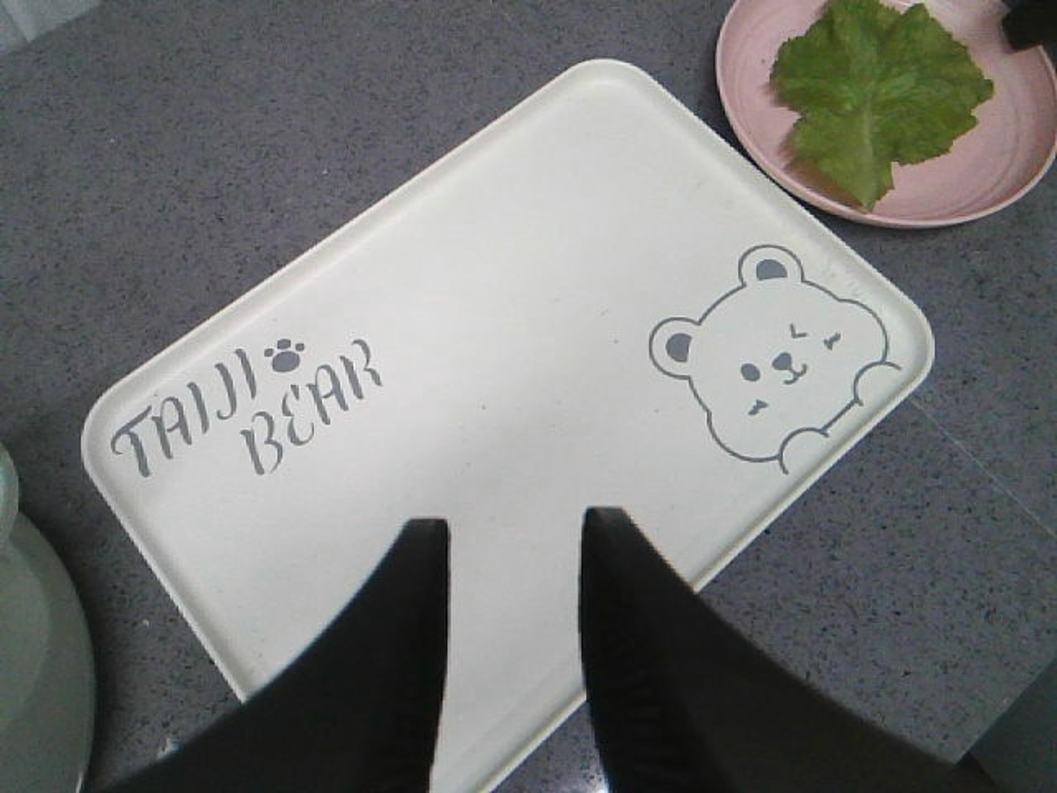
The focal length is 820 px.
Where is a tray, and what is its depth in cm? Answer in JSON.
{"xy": [588, 313], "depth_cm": 44.7}
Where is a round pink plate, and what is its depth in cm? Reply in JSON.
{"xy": [1000, 157], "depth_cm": 47.9}
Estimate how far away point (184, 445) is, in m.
0.421
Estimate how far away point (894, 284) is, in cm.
45.8
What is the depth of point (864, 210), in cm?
45.9
